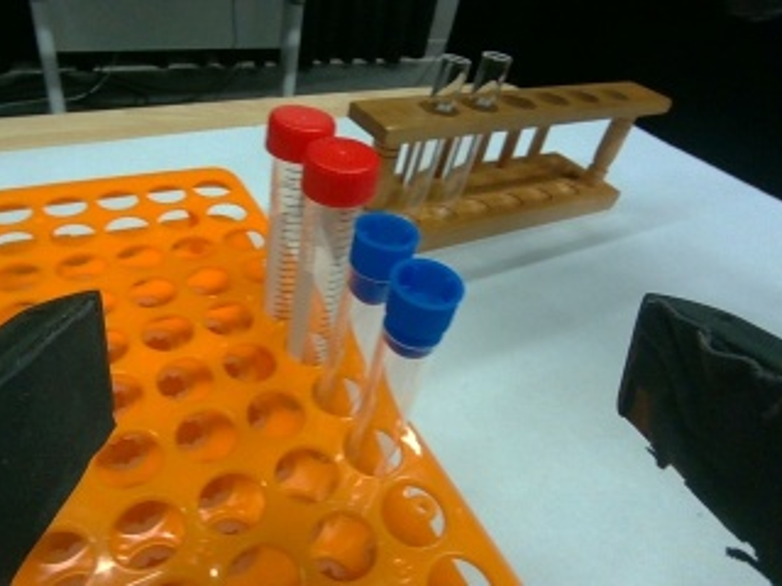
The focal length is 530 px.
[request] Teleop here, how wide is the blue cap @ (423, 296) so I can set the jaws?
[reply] 0.6 inches.
